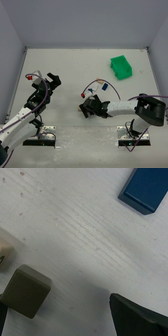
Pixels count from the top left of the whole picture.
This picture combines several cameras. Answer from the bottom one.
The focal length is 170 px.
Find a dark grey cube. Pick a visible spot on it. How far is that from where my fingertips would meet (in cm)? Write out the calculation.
Where the fingertips would meet: at (59, 294), depth ≈ 14.9 cm
Dark grey cube: at (26, 290), depth ≈ 12.1 cm
Forward = object depth - fingertip depth = 12.1 - 14.9 = -2.8 cm
Right of the fingertips ≈ -2.4 cm
Down from the fingertips ≈ -0.6 cm
Distance = √(forward² + right² + down²) = √((-2.8)² + (-2.4)² + (-0.6)²) = 3.7 cm
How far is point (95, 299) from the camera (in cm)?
15.4
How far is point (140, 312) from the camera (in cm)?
9.8
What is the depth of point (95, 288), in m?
0.15
